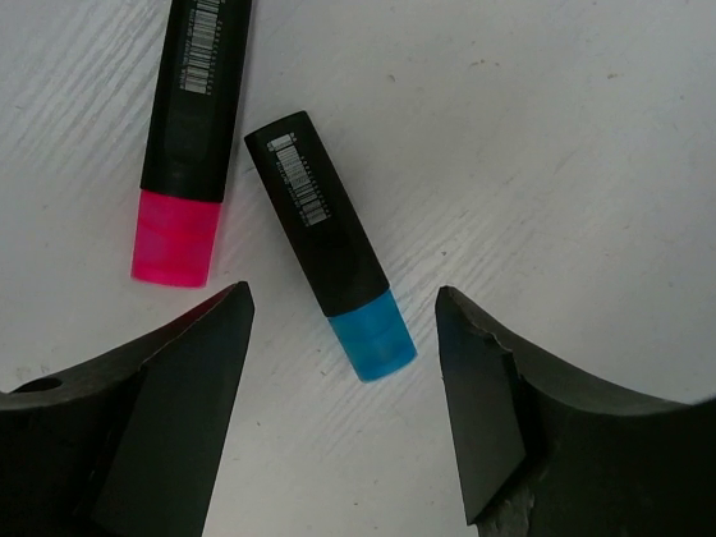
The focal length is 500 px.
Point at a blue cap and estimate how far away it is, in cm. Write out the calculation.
Location: (370, 339)
Endpoints: (346, 352), (404, 324)
Span in pixels = √((404 - 346)² + (352 - 324)²) = 64 px
Actual span ≈ 2.5 cm
Depth = focal length · actual span / span in pixels = 500 · 2.5 / 64 = 19.5 cm
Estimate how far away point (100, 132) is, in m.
0.172
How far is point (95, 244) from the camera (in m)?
0.181
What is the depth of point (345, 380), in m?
0.211
